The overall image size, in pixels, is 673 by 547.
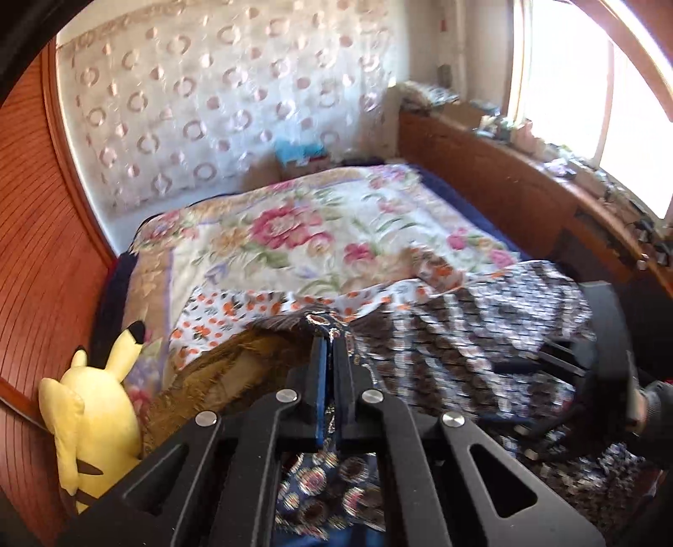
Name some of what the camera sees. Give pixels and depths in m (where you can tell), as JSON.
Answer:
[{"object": "yellow plush toy", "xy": [90, 417]}, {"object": "floral bedspread", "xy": [295, 227], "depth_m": 0.875}, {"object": "wooden panel", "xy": [47, 253]}, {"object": "orange-flowered white cloth", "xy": [235, 311], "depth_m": 0.625}]

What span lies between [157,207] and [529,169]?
7.717 feet

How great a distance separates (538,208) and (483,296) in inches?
48.44

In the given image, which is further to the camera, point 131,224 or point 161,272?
point 131,224

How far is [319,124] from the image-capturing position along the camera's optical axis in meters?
1.574

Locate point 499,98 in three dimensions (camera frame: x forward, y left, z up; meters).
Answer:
(1.189, -1.197, 1.305)

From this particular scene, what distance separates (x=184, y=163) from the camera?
138.6 centimetres

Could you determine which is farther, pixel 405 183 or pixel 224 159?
pixel 224 159

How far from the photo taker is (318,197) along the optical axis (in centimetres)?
101.7

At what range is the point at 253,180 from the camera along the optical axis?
5.471 ft

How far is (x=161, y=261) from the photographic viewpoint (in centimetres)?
72.4

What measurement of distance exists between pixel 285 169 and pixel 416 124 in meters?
1.055

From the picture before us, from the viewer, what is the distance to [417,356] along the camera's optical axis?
0.874 ft

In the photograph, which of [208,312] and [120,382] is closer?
[120,382]

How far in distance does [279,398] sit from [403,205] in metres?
1.025

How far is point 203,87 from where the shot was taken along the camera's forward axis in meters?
1.096

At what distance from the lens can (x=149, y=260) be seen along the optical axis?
2.383ft

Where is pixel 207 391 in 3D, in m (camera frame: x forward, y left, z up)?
(0.184, 0.102, -0.090)
